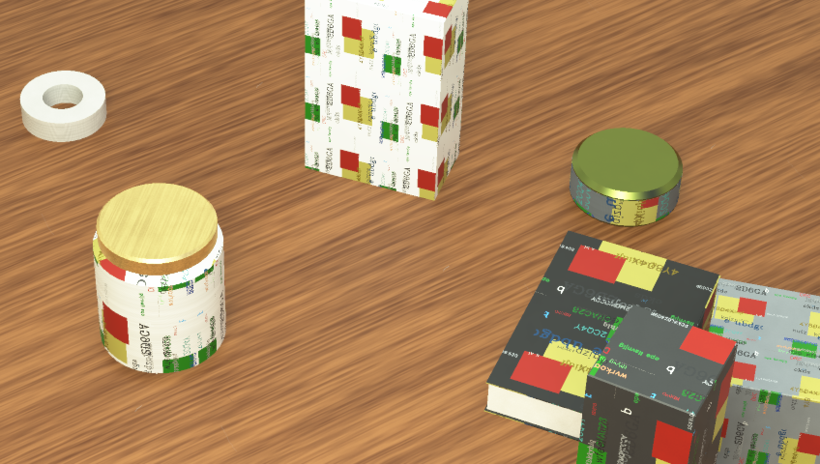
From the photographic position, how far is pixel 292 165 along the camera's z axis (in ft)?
5.647

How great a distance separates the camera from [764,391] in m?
1.446

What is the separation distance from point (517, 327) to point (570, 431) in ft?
0.287

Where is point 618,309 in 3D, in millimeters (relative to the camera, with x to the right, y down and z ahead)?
(149, 55, 1570)

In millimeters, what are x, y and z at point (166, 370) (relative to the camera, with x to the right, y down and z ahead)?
(-170, 97, 1539)

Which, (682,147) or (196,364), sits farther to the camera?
(682,147)

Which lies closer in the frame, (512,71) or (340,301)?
(340,301)

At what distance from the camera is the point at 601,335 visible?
1550 mm

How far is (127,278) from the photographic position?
148.7 centimetres

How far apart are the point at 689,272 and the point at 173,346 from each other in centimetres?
37.9

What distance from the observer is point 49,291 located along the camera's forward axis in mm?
1607

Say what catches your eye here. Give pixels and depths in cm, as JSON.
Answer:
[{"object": "jar", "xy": [160, 278], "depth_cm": 148.5}, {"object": "book", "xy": [584, 326], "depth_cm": 155.7}]

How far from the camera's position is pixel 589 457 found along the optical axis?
4.265 ft

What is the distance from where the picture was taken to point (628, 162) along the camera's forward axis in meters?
1.682

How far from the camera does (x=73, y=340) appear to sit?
1570 millimetres

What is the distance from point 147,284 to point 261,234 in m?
0.190

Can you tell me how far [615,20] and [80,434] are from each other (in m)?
0.633

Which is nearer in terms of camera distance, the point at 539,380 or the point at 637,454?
the point at 637,454
